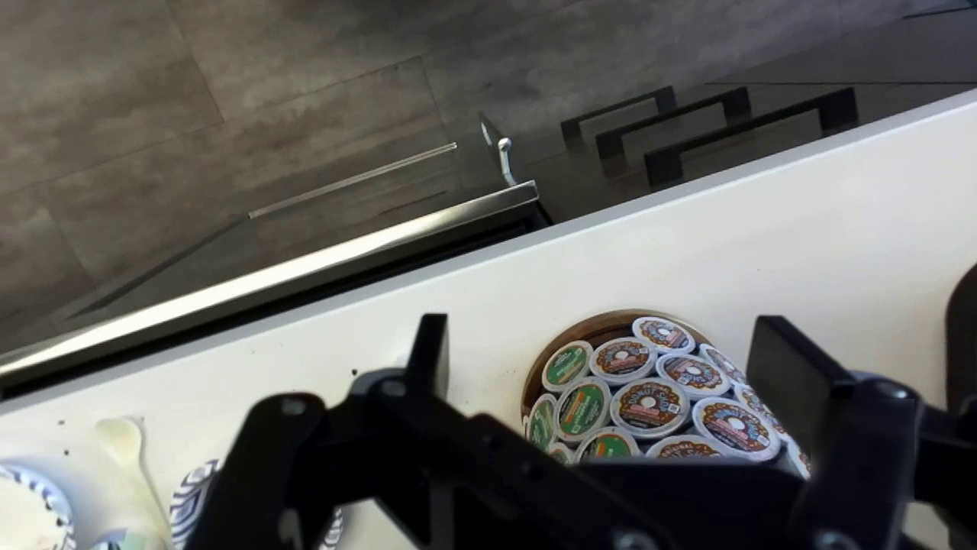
Not the length, the width: how wide is the coffee pod at (649, 403)?
(A) 2.3 cm (B) 22.3 cm (C) 4.9 cm (D) 10.5 cm
(C)
